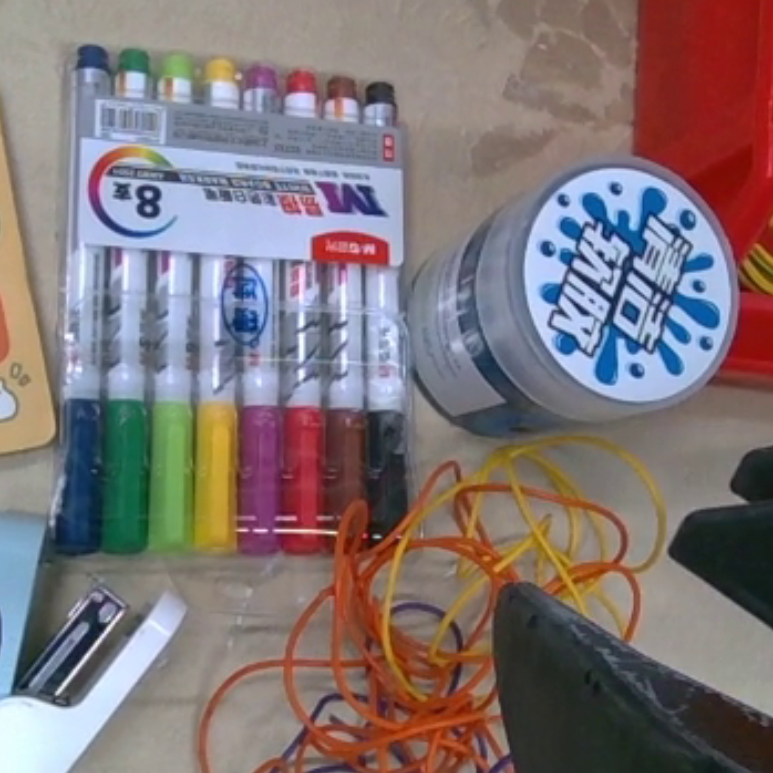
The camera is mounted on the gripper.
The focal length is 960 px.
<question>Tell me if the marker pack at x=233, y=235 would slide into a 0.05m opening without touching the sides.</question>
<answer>nope</answer>
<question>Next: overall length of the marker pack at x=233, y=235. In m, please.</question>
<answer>Somewhere around 0.142m.</answer>
